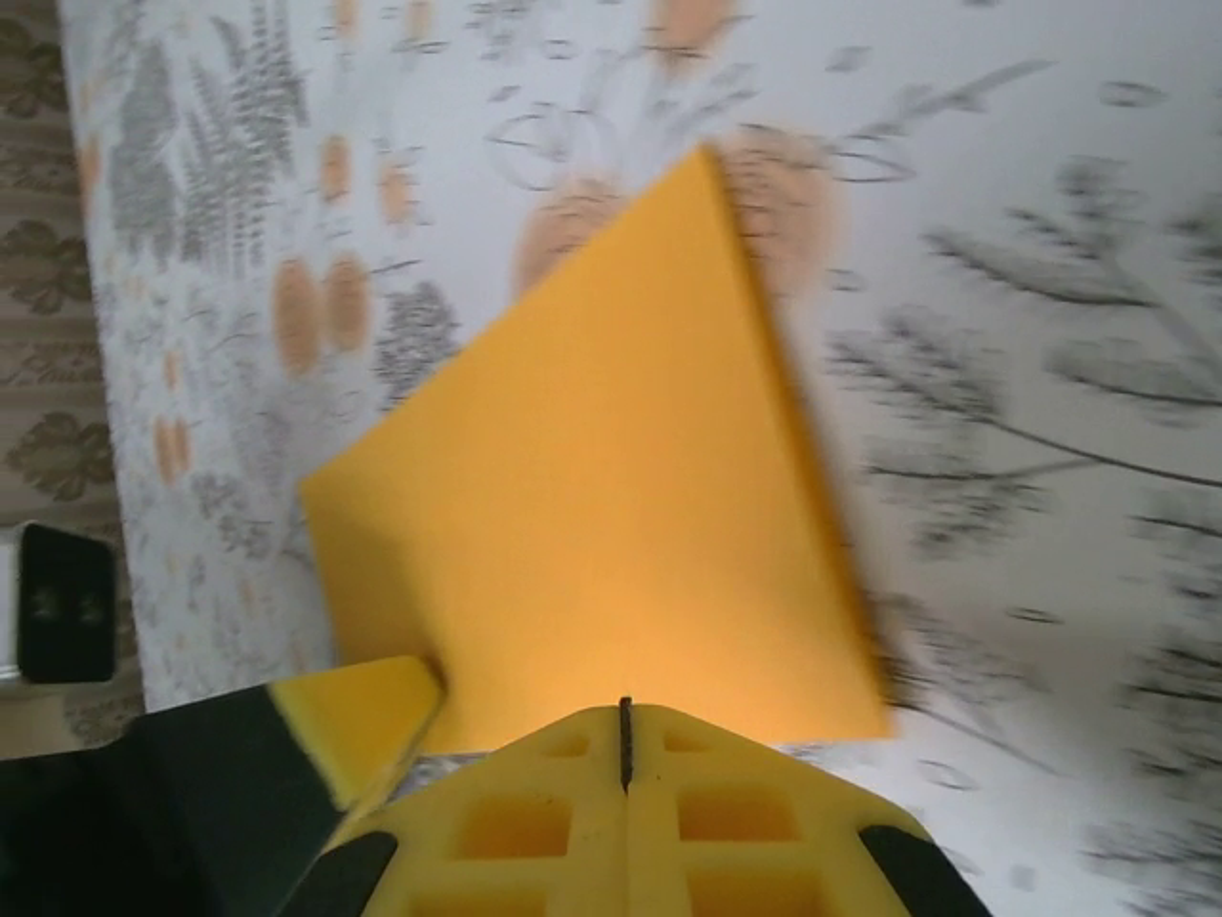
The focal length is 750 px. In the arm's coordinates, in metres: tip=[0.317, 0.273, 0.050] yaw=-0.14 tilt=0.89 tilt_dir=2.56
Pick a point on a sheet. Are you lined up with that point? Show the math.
Sheet: at (611, 497)
Spot straight below the gripper: (795, 664)
Gap right in the image ≈ -0.042 m
Gap up in the image ≈ 0.022 m
Image right, in the arm's axes = (cos(yaw), sin(yaw)) = (cos(-0.14), sin(-0.14)) = (0.990, -0.140)
Image up, in the arm's axes = (-sin(yaw), cos(yaw)) = (0.140, 0.990)
Move = gap right * image right + gap up * image up = -0.042 * (0.990, -0.140) + 0.022 * (0.140, 0.990) = (-0.038, 0.028) m
Target = tip + move = (0.317, 0.273) + (-0.038, 0.028) = (0.279, 0.301) m
Length of the move = sqrt((-0.038)^2 + 0.028^2) = 0.047 m
Lined up (within 0.02 m)? 0.047 >= 0.02, so no
